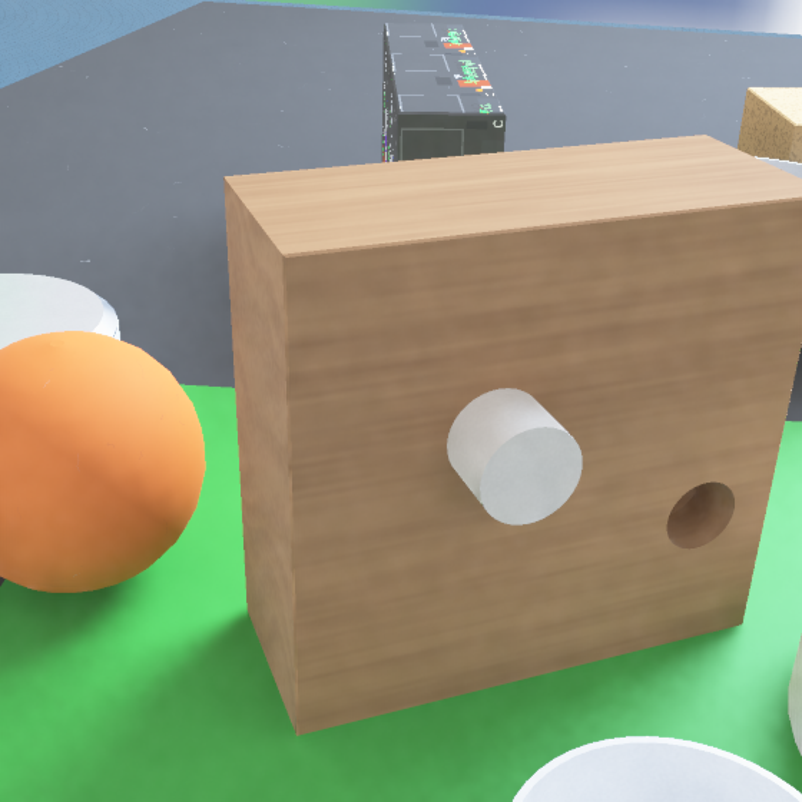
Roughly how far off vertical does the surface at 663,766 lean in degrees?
2 deg.
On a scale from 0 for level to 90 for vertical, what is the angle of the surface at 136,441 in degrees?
62 deg.
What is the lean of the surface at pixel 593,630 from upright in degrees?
0 deg.
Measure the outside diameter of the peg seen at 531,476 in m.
0.02 metres.
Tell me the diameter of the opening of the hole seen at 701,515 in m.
0.02 metres.
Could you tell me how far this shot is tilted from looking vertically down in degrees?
62 deg.
